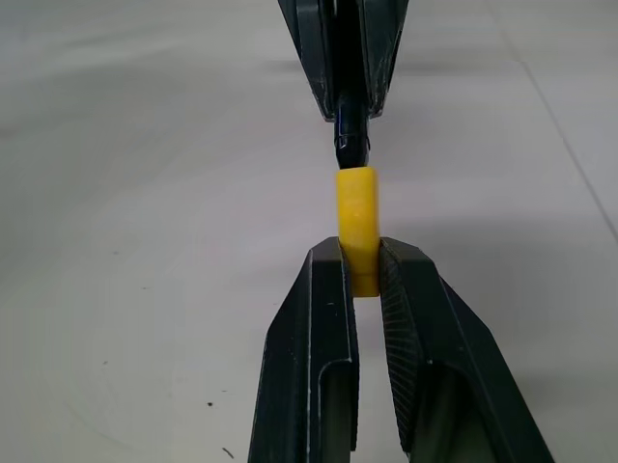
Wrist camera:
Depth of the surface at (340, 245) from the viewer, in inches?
3.7 inches
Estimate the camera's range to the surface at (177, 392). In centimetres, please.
16.2 centimetres
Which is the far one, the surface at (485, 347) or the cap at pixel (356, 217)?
the cap at pixel (356, 217)
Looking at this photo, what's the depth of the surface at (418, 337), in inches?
2.5 inches
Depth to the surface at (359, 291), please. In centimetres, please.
9.4 centimetres
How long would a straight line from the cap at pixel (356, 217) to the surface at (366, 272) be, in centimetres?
1.4 centimetres
